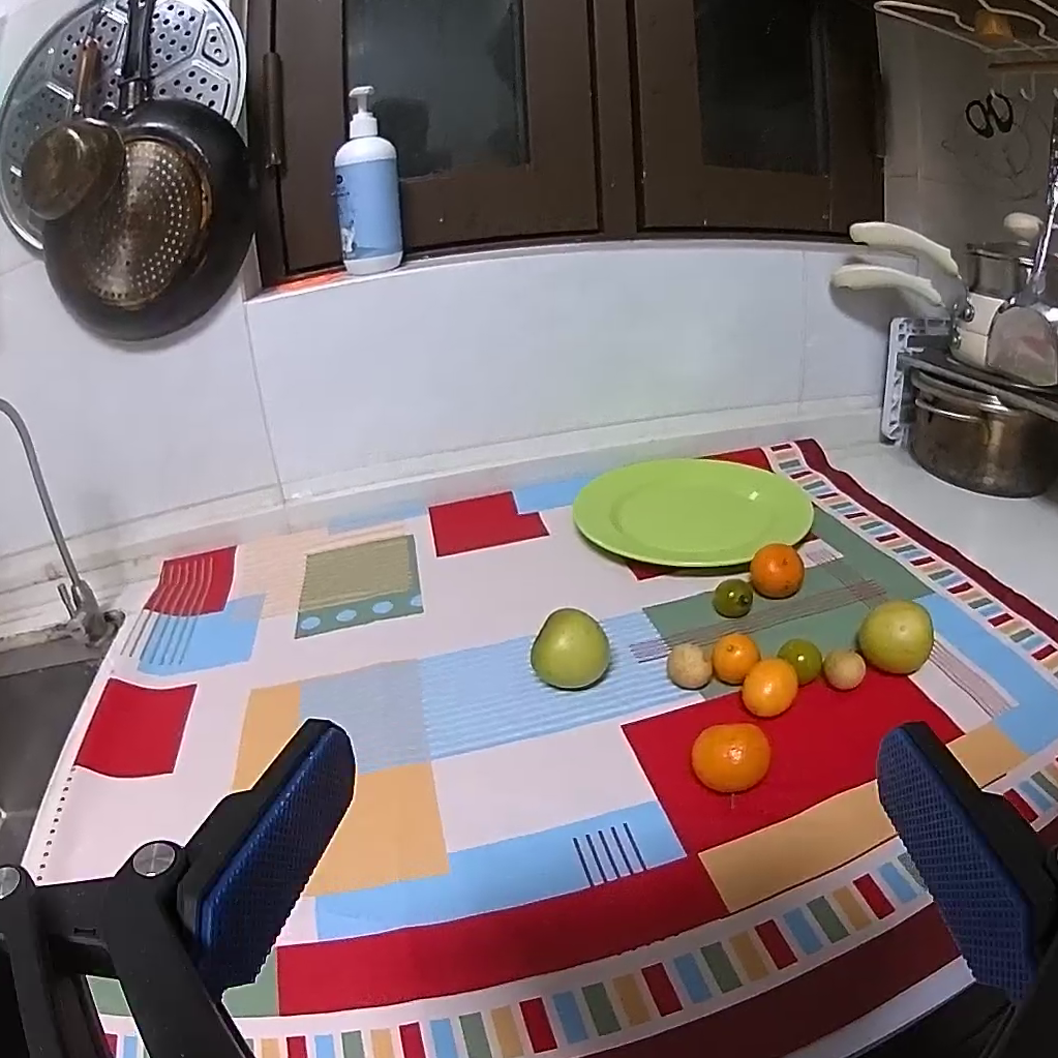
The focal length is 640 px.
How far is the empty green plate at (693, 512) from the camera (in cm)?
58.5
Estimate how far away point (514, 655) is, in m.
0.429
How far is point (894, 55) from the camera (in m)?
0.592
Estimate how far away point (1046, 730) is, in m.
0.323
